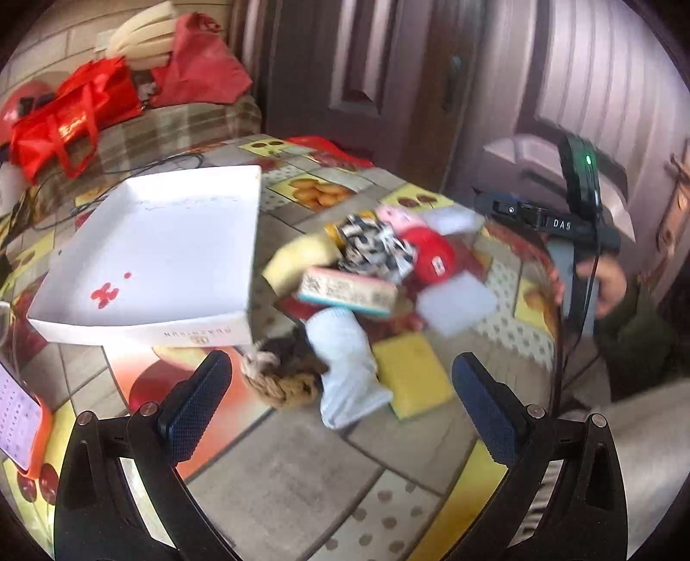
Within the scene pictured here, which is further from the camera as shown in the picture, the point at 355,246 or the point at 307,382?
the point at 355,246

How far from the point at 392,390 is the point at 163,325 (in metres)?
0.166

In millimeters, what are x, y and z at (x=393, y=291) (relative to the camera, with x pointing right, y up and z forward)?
(41, -6, 203)

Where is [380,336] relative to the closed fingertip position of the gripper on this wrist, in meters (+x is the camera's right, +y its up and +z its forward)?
(0.035, -0.012, 0.095)

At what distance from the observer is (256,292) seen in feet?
0.802

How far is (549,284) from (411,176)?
423 mm

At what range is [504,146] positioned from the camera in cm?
51.7

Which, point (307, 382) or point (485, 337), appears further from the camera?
point (485, 337)

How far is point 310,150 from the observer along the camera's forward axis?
1.876ft

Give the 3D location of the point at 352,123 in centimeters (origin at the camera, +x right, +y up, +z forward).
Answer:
(4.1, 52.9, 76.6)

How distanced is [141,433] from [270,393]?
0.106m

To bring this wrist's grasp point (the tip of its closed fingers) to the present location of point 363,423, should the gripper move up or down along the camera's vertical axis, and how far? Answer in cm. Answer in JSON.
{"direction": "down", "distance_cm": 6.3}

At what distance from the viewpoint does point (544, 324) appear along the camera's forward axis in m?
0.252

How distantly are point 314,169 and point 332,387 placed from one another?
17.37 inches

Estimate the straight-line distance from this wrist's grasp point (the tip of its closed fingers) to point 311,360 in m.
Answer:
0.050

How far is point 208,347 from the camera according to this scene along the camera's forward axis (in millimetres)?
191

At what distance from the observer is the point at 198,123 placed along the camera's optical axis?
1.884 ft

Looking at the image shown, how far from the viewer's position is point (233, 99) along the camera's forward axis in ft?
1.917

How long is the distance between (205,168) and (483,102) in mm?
653

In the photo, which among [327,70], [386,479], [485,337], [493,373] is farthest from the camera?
[327,70]

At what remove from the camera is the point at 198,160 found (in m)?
0.495

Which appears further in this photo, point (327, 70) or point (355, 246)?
point (327, 70)

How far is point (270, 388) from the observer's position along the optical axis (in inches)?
5.96

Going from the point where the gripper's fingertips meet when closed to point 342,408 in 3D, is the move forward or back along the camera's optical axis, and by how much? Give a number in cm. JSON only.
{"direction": "forward", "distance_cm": 2.1}

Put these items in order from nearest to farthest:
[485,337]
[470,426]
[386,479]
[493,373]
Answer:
[386,479], [470,426], [493,373], [485,337]

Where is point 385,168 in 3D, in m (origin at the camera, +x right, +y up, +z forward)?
(0.142, 0.361, 0.775)

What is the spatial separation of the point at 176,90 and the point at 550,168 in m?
1.021
